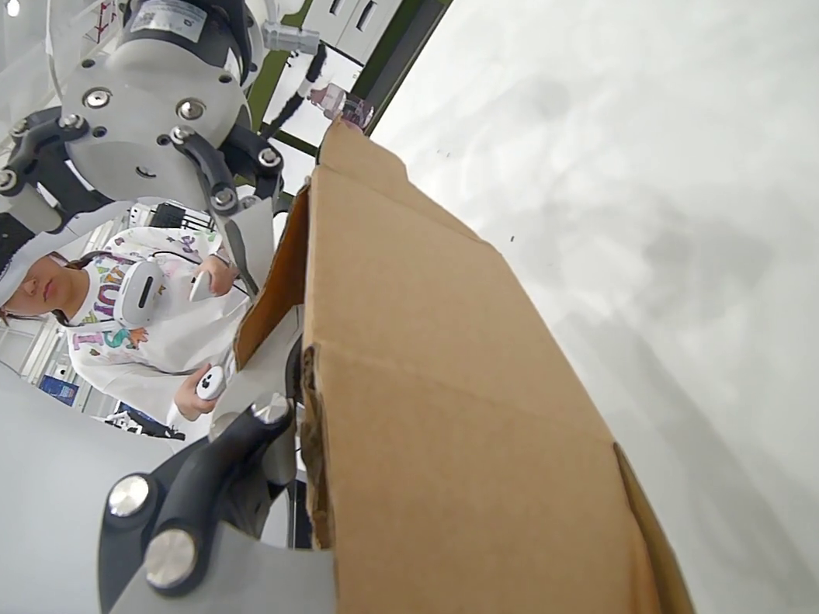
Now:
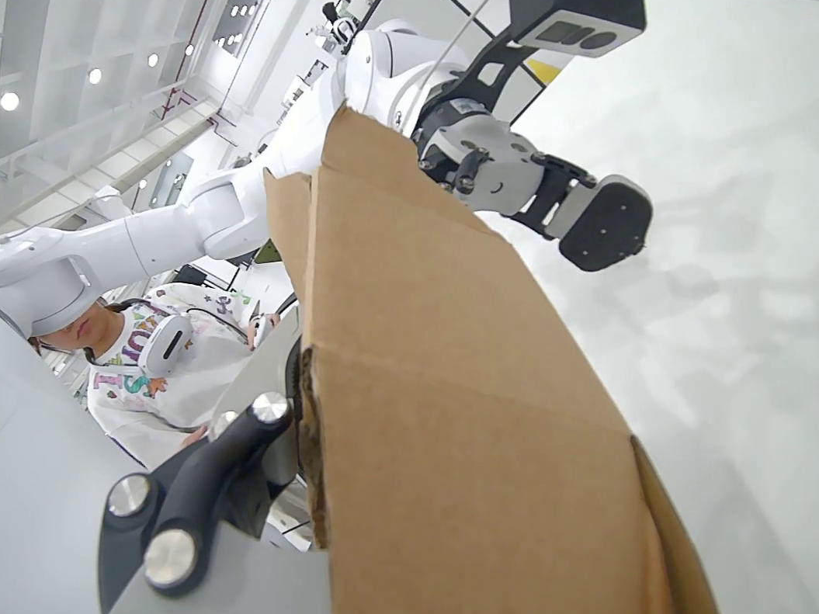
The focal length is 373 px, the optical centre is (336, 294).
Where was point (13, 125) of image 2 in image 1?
out of view
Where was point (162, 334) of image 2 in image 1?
[132, 283]
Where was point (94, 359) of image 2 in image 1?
[67, 320]
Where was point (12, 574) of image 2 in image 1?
[1, 566]
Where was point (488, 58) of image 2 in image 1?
out of view
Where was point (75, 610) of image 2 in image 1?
[78, 581]
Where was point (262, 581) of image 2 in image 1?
on the gripper
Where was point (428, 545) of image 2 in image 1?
on the gripper
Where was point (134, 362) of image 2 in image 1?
[110, 316]
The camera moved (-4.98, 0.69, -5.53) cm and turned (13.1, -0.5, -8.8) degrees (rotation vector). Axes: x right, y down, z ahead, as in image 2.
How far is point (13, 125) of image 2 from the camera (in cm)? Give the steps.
Same point in image 1: out of view, so can't triangulate
Depth by eye ≈ 426.1 cm
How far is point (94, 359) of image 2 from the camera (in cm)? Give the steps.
Same point in image 1: (67, 320)
Lens distortion: too large to triangulate
Depth by eye ≈ 84.1 cm
